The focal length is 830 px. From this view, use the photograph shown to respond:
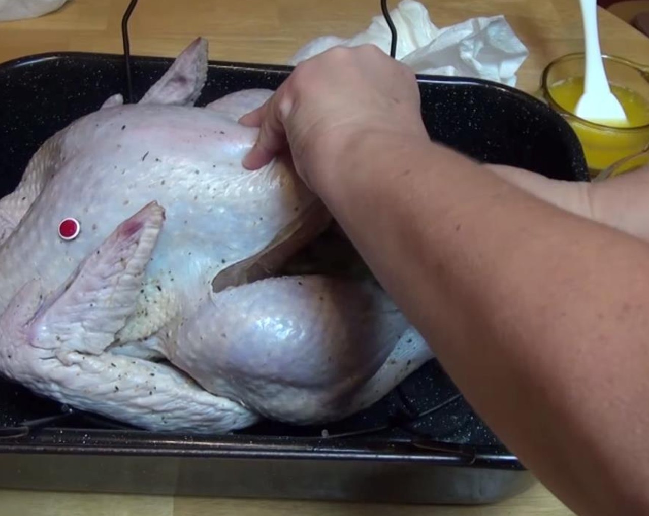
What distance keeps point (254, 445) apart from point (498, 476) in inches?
7.7

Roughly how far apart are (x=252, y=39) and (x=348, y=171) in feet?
2.28

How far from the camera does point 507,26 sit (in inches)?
41.7

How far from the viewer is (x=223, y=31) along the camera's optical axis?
3.89 ft

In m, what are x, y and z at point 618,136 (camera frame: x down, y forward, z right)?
(-0.14, 0.99, 0.35)

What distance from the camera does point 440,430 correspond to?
29.1 inches

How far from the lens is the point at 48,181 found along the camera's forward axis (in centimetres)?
72

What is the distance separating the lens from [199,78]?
822 millimetres

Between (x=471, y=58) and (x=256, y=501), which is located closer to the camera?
(x=256, y=501)

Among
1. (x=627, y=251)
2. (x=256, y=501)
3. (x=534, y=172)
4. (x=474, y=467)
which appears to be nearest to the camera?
(x=627, y=251)

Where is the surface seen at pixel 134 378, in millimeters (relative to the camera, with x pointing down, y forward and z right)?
(97, 661, -152)

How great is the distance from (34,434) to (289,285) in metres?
0.22

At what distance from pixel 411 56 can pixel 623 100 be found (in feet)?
0.98

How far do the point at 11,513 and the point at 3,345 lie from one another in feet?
0.51

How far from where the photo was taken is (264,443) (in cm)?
59

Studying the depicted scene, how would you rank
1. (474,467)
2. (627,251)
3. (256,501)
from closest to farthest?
(627,251), (474,467), (256,501)

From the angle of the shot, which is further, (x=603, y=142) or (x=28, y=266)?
(x=603, y=142)

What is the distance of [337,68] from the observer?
627mm

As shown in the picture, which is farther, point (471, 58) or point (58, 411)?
point (471, 58)

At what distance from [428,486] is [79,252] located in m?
0.34

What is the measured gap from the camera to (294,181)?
2.23ft

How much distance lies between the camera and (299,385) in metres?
0.67

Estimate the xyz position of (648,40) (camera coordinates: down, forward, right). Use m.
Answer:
(-0.31, 1.20, 0.47)
